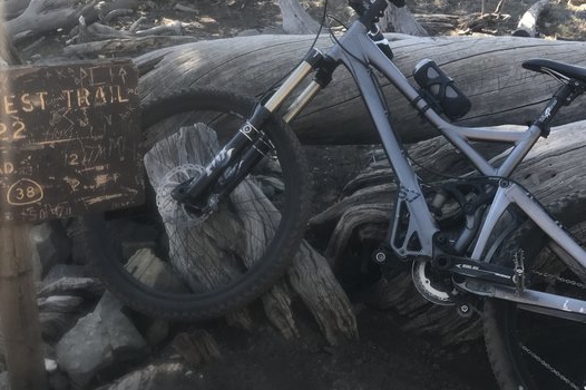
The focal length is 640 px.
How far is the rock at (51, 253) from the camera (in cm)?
432.8
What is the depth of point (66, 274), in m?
4.039
